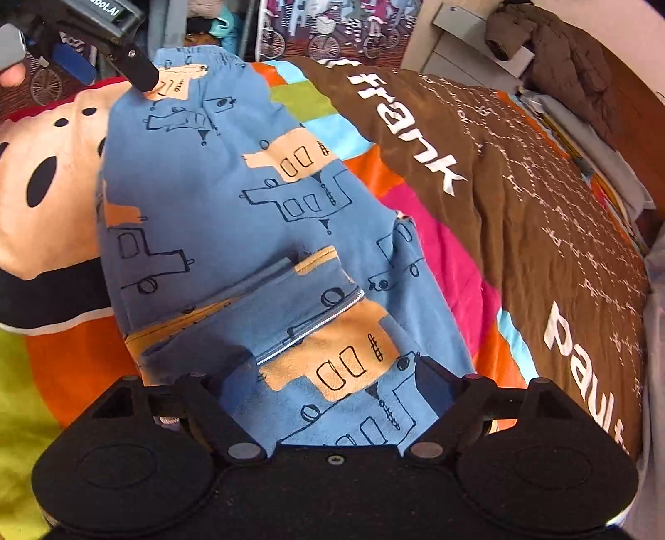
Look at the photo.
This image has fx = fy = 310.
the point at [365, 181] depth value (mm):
269
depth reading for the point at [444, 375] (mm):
111
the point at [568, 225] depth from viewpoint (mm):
426
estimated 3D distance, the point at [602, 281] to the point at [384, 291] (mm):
460
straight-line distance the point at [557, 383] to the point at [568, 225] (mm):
337
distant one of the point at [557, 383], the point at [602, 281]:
point at [602, 281]
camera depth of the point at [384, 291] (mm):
210
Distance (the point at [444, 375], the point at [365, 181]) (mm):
205
